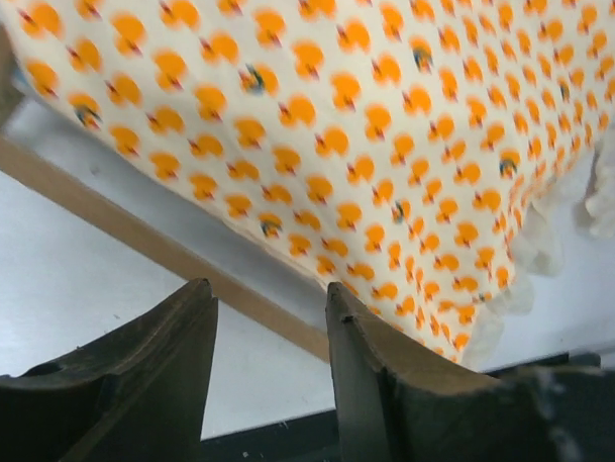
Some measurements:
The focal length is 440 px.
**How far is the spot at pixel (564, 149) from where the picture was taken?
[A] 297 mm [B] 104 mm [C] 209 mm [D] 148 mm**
[A]

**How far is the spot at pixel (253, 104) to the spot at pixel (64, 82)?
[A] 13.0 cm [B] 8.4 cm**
[B]

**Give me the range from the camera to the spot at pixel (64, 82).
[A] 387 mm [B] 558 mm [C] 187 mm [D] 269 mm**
[C]

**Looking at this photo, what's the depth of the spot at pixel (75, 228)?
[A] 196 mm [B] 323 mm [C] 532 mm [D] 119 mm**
[B]

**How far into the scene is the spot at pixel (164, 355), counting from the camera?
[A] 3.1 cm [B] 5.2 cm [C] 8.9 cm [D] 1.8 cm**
[C]

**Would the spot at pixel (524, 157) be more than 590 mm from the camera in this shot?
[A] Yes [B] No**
[B]

